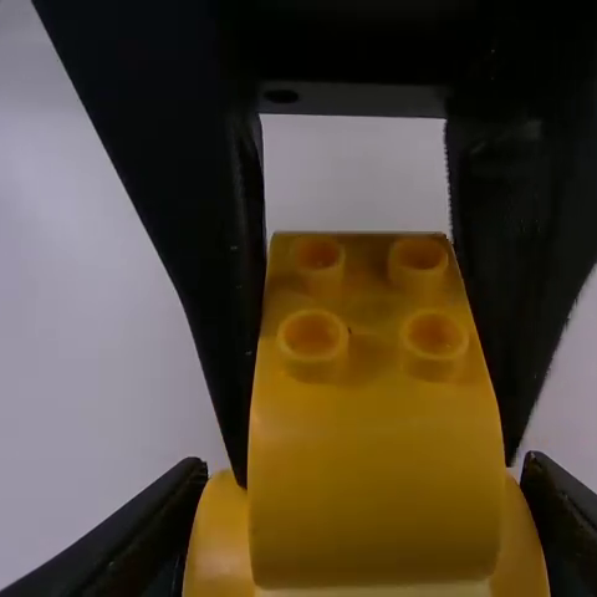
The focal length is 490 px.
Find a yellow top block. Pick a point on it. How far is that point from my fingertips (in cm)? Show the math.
Where the fingertips would meet: at (362, 483), depth: about 9.5 cm
Yellow top block: at (377, 473), depth: about 6.0 cm
Forward = object depth - fingertip depth = 6.0 - 9.5 = -3.5 cm
Right of the fingertips: about 0.2 cm
Down from the fingertips: about -1.4 cm
Straight-line distance = sqrt(forward^2 + right^2 + down^2) = sqrt((-3.5)^2 + 0.2^2 + (-1.4)^2) = 3.8 cm
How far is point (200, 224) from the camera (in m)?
0.063
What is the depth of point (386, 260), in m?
0.083
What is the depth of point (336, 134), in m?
0.231
